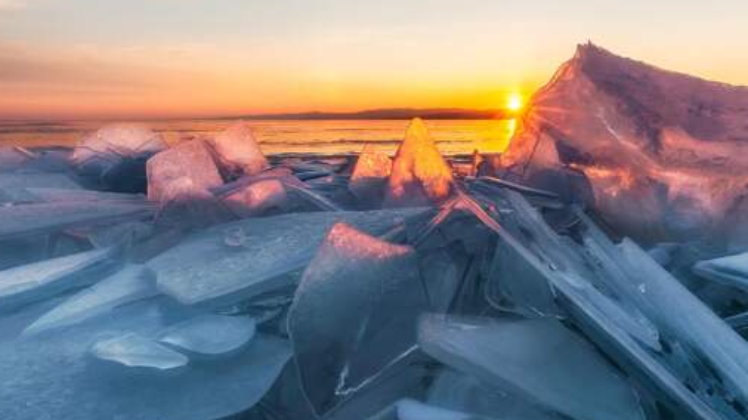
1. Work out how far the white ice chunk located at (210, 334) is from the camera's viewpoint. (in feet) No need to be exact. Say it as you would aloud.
six feet
